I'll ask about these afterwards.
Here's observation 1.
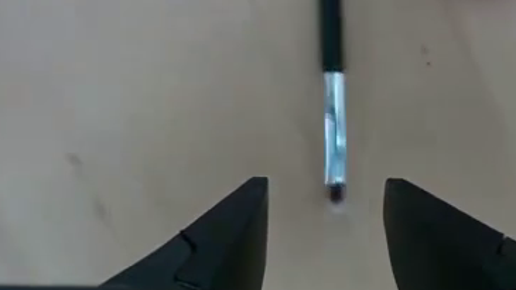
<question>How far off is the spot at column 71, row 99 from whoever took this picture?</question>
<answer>around 13.3 centimetres</answer>
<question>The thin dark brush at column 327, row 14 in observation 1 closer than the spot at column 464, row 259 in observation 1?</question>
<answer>no</answer>
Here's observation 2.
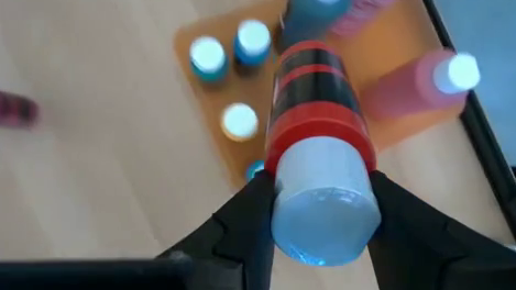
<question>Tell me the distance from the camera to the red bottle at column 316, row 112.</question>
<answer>around 10.4 centimetres</answer>
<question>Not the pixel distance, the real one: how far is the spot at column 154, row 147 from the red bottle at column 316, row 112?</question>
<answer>around 31.8 centimetres</answer>
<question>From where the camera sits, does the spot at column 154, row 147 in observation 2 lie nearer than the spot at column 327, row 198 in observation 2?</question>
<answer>no</answer>
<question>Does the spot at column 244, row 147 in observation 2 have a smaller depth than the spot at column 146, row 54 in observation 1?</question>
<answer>no</answer>
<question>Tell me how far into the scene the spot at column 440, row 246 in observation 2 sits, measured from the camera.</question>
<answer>around 6.2 centimetres</answer>
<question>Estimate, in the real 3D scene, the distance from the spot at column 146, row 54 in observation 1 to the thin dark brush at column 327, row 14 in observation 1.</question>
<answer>around 5.2 centimetres</answer>
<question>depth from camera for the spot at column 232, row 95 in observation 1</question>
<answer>around 12.9 centimetres</answer>
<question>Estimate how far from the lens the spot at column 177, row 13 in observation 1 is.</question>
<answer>around 12.7 centimetres</answer>
